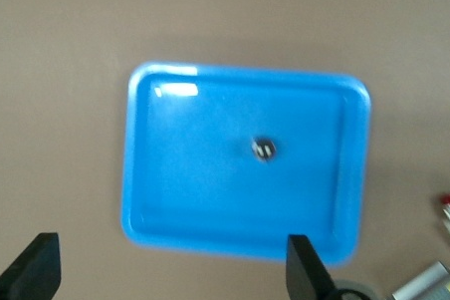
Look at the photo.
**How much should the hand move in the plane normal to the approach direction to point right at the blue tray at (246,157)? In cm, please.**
Right by 8.2 cm / down by 4.4 cm

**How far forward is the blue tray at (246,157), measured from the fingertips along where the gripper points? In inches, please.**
15.8 in

